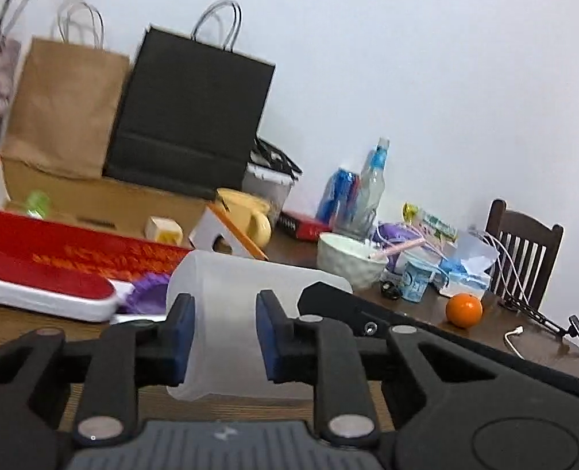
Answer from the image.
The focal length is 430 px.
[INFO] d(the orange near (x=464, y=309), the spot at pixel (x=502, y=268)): 22.2 in.
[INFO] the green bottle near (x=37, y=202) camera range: 19.5 in.
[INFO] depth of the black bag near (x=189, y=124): 29.4 in.
